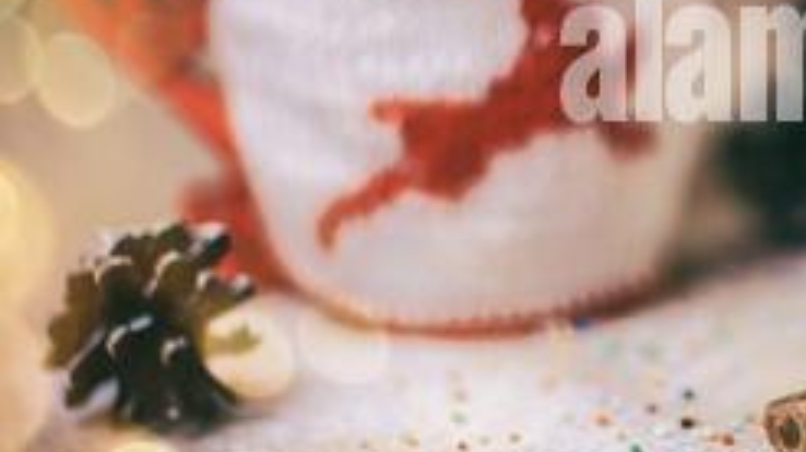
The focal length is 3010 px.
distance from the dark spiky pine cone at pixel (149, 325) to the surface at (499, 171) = 6.9 centimeters
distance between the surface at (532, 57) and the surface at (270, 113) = 5.2 centimeters
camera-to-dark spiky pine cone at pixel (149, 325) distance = 52.0 centimeters
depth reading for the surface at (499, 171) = 54.4 centimeters
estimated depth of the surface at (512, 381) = 54.0 centimeters
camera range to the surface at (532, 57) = 54.0 centimeters
